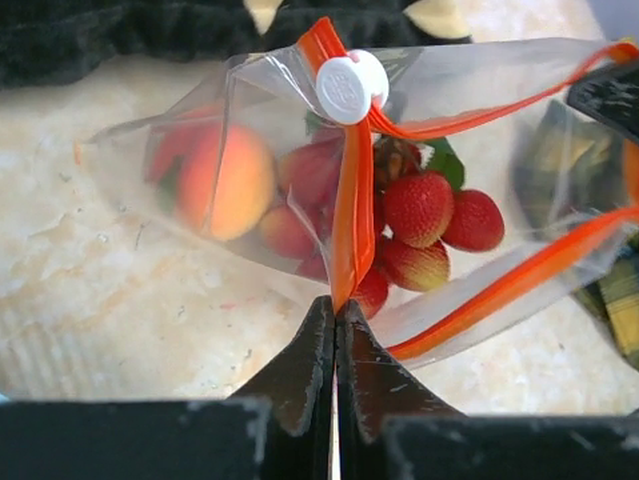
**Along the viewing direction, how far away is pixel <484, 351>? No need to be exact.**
43 cm

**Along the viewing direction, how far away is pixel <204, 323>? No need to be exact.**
35 cm

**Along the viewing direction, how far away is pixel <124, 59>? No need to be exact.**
38 cm

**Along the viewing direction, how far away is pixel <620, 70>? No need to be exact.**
21 cm

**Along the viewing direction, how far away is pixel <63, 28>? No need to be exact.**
29 cm

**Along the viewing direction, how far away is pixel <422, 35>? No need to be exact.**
41 cm

